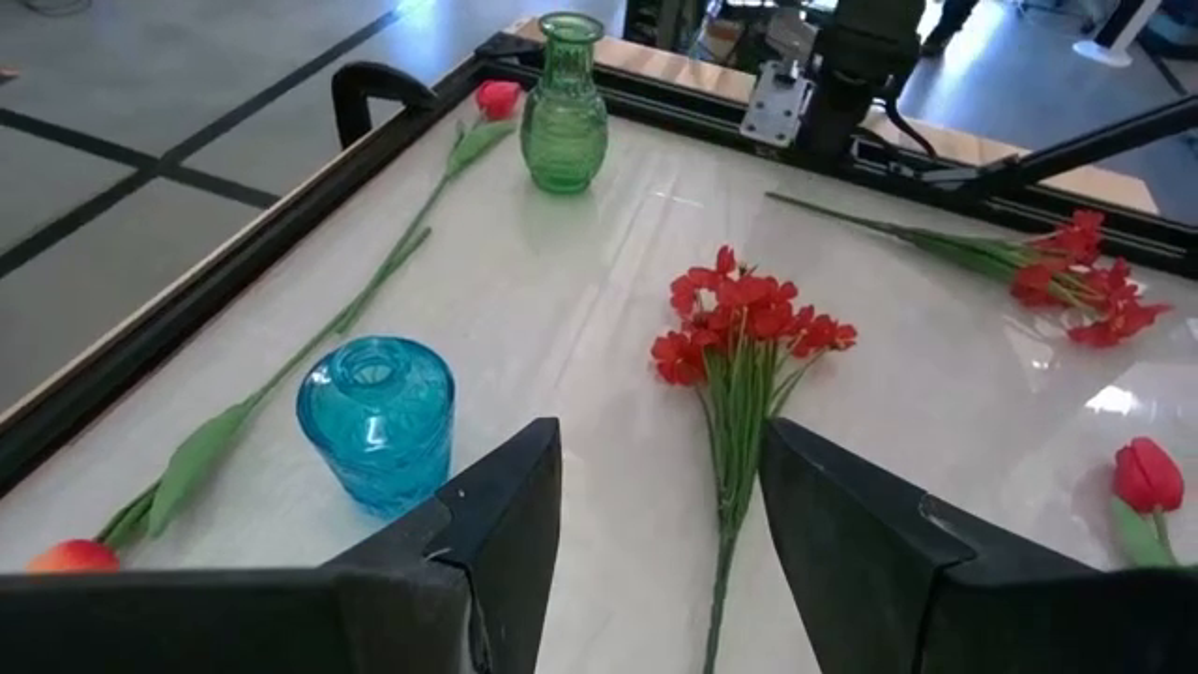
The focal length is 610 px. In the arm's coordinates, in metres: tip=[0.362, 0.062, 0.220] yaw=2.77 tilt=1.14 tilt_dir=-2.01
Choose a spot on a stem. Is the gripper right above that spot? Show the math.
Stem: pixel (725, 540)
Going straight down, the gripper lands: below the image
Gap right in the image ~ 0.083 m
Gap up in the image ~ 0.095 m
Image right, in the arm's axes = (cos(yaw), sin(yaw)) = (cos(2.77), sin(2.77)) = (-0.932, 0.363)
Image up, in the arm's axes = (-sin(yaw), cos(yaw)) = (-0.363, -0.932)
Move = gap right * image right + gap up * image up = 0.083 * (-0.932, 0.363) + 0.095 * (-0.363, -0.932) = (-0.112, -0.058) m
New position = tip + move = (0.362, 0.062) + (-0.112, -0.058) = (0.250, 0.004) m
Length of the move = sqrt((-0.112)**2 + (-0.058)**2) = 0.126 m
Lined up (within 0.02 m)? 0.126 >= 0.02, so no
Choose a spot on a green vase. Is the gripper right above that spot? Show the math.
Green vase: pixel (564, 130)
Going straight down, the gripper lands: below the image
Gap right in the image ~ -0.025 m
Gap up in the image ~ 0.396 m
Image right, in the arm's axes = (cos(yaw), sin(yaw)) = (cos(2.77), sin(2.77)) = (-0.932, 0.363)
Image up, in the arm's axes = (-sin(yaw), cos(yaw)) = (-0.363, -0.932)
Move = gap right * image right + gap up * image up = -0.025 * (-0.932, 0.363) + 0.396 * (-0.363, -0.932) = (-0.120, -0.378) m
New position = tip + move = (0.362, 0.062) + (-0.120, -0.378) = (0.242, -0.316) m
Length of the move = sqrt((-0.120)**2 + (-0.378)**2) = 0.397 m
Lined up (within 0.02 m)? 0.397 >= 0.02, so no
